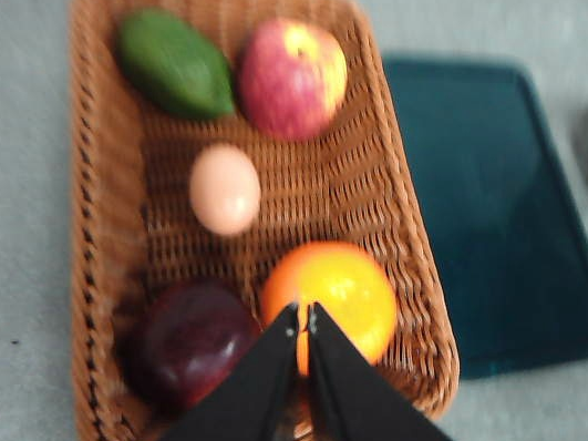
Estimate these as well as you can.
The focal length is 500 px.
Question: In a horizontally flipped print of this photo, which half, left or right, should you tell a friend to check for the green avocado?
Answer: right

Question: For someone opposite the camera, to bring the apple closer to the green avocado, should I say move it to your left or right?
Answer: right

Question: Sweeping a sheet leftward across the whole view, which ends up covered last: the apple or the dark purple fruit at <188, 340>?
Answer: the dark purple fruit

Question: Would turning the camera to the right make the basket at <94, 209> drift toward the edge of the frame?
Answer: yes

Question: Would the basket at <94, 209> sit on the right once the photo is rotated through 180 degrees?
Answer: yes

